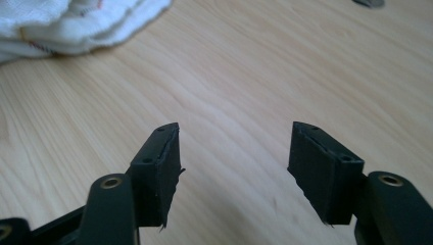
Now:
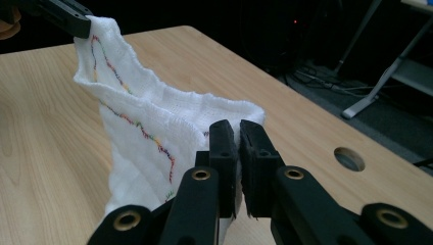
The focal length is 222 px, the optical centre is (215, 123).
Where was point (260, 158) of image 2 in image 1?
on the gripper
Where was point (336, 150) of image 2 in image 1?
out of view
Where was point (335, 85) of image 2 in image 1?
out of view
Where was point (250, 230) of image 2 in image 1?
[243, 61]
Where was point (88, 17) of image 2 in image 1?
moved
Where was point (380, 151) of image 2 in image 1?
out of view
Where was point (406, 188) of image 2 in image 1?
out of view
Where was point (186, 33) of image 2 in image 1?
out of view
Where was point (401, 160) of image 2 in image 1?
out of view
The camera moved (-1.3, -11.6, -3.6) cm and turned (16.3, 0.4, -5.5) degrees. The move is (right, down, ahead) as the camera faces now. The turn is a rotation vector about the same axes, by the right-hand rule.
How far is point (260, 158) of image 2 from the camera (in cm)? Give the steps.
Match in image 1: it moves with the camera, so can't triangulate
Depth ≈ 7.4 cm
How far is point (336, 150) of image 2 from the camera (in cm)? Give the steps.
Match in image 1: out of view, so can't triangulate
Depth ≈ 37.2 cm
